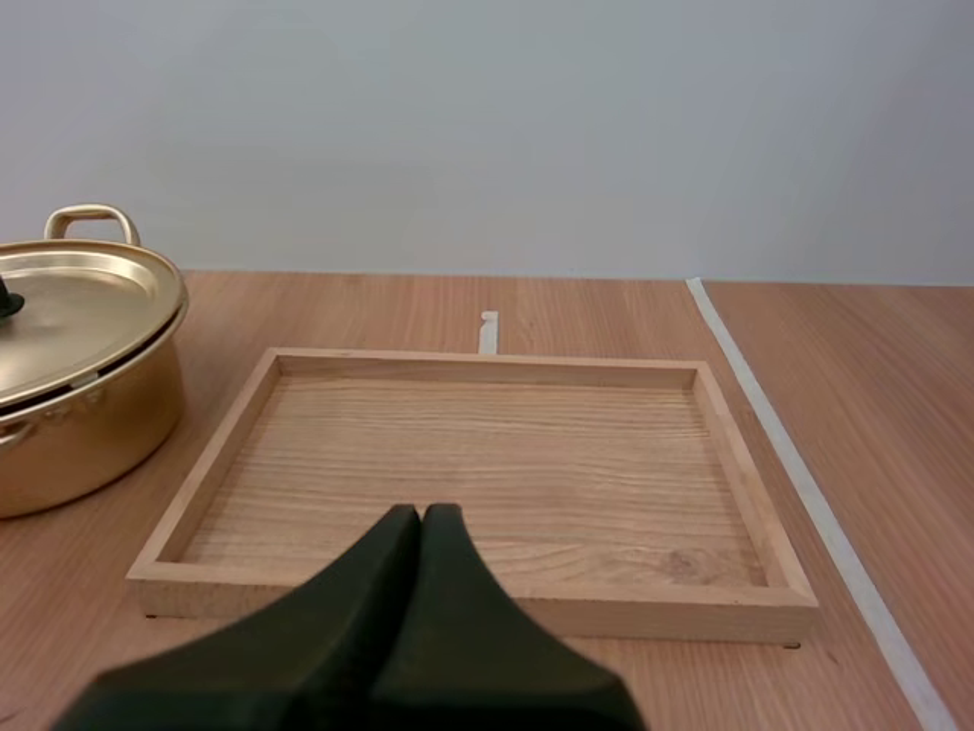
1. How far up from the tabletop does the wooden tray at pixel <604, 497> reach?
2.3 cm
